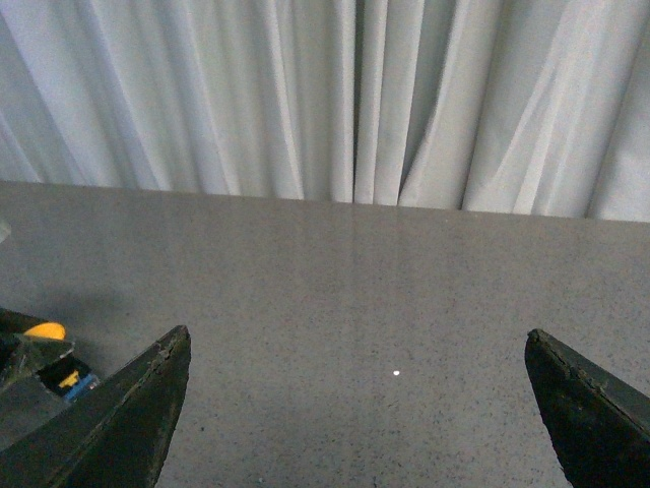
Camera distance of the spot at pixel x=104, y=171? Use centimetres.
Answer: 77.8 cm
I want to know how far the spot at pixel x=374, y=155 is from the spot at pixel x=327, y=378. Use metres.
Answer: 0.357 m
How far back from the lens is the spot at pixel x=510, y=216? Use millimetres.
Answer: 624 mm
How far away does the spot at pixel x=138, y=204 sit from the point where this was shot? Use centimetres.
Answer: 71.3 cm
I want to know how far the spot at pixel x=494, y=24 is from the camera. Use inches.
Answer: 19.4 in
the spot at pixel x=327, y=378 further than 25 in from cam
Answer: no
